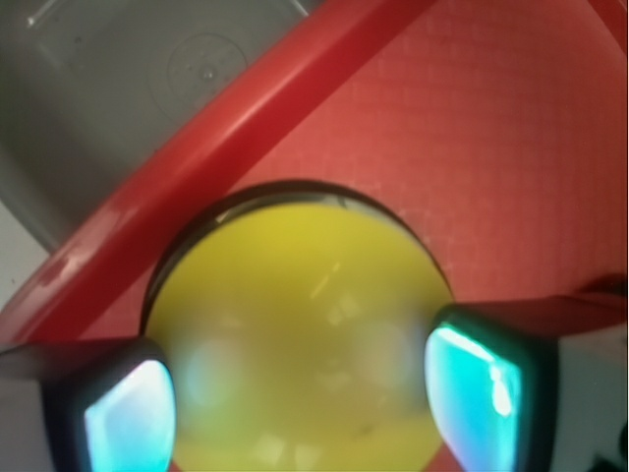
Find the difference in distance from the camera, the spot at pixel column 555, row 99 versus the spot at pixel column 260, row 394.
[1] 6 cm
[2] 4 cm
[3] 10 cm
=> 2
Is it the spot at pixel column 184, row 393 or the spot at pixel column 100, row 19 that's closer to the camera?
[1] the spot at pixel column 100, row 19
[2] the spot at pixel column 184, row 393
=> 2
How far off is the spot at pixel column 184, row 393 from the spot at pixel column 257, row 266?
[1] 8 cm
[2] 5 cm
[3] 2 cm
[4] 3 cm
=> 4
Along the viewing direction, how far away is the spot at pixel column 257, row 266?
[1] 7 cm
[2] 15 cm
=> 1
From this vantage point, how far off is the spot at pixel column 521, row 281?
[1] 11 cm
[2] 6 cm
=> 1
The spot at pixel column 100, row 19 to the spot at pixel column 157, row 222, how far?
[1] 61 cm
[2] 29 cm
[3] 14 cm
[4] 6 cm
=> 3
i need the depth for the spot at pixel column 157, row 222
[1] 15 cm
[2] 9 cm
=> 2
Distance, the spot at pixel column 260, row 394 to the spot at pixel column 555, row 99?
[1] 24 cm
[2] 14 cm
[3] 41 cm
=> 2
